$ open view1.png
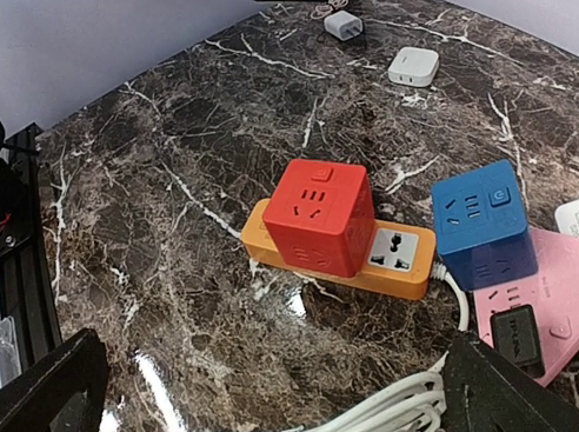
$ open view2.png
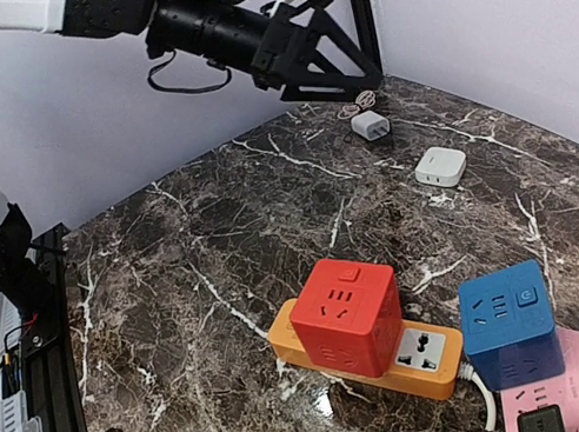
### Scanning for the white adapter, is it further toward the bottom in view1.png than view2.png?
no

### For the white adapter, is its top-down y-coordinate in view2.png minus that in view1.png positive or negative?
positive

